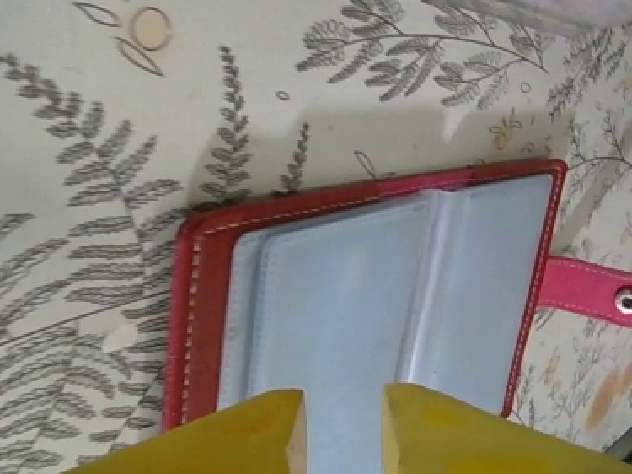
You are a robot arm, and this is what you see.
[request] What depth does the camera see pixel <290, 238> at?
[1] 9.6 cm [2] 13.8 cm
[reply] 2
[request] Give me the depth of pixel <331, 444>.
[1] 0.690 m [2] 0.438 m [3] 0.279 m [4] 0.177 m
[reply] 4
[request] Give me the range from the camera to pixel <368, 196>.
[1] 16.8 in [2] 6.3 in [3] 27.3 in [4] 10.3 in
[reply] 2
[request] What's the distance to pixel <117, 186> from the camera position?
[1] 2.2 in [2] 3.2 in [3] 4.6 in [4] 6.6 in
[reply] 3
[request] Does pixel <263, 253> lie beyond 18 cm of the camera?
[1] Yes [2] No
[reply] 2
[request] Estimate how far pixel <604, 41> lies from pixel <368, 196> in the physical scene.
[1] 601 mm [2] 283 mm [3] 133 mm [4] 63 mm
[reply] 3
